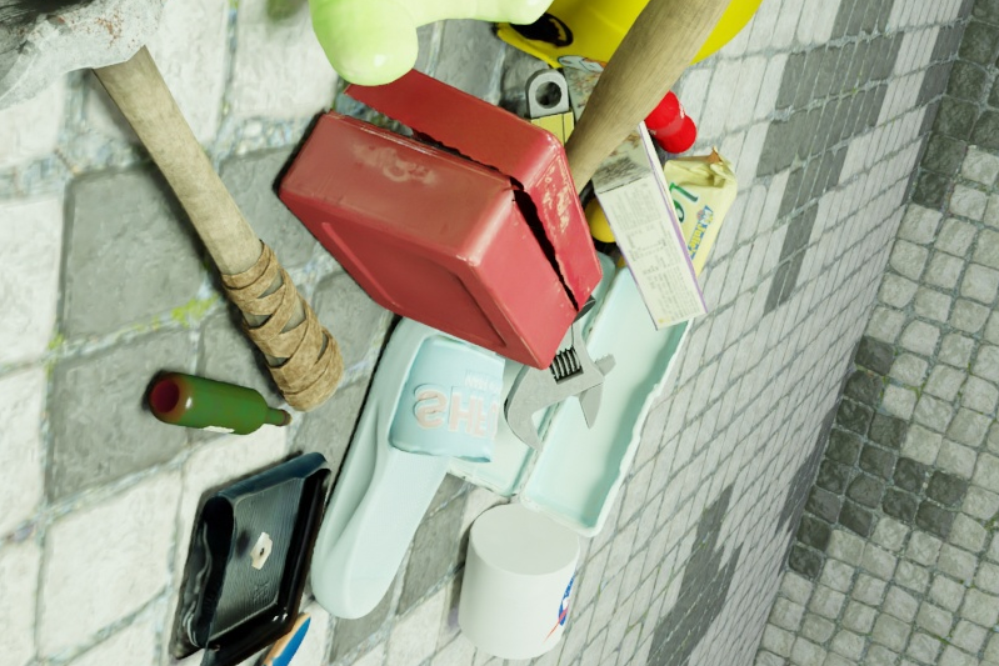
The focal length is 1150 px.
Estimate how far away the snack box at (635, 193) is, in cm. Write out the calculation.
Opposite edges: (584, 62), (677, 325)
Actual size ≈ 19.5 cm
Size in pixels = √((677 - 584)² + (325 - 62)²) = 279 px
Depth = focal length · actual size / size in pixels = 1150 · 19.5 / 279 = 80.4 cm
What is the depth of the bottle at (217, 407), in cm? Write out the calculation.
Opposite edges: (146, 391), (290, 422)
Actual size ≈ 7.4 cm
Size in pixels = √((290 - 146)² + (422 - 391)²) = 147 px
Depth = focal length · actual size / size in pixels = 1150 · 7.4 / 147 = 57.9 cm
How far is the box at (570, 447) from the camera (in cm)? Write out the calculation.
Opposite edges: (624, 267), (451, 474)
Actual size ≈ 20.0 cm
Size in pixels = √((624 - 451)² + (474 - 267)²) = 270 px
Depth = focal length · actual size / size in pixels = 1150 · 20.0 / 270 = 85.2 cm
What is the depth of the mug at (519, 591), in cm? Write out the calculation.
Opposite edges: (519, 503), (519, 660)
Actual size ≈ 13.4 cm
Size in pixels = 660 - 503 = 157 px
Depth = focal length · actual size / size in pixels = 1150 · 13.4 / 157 = 98.2 cm
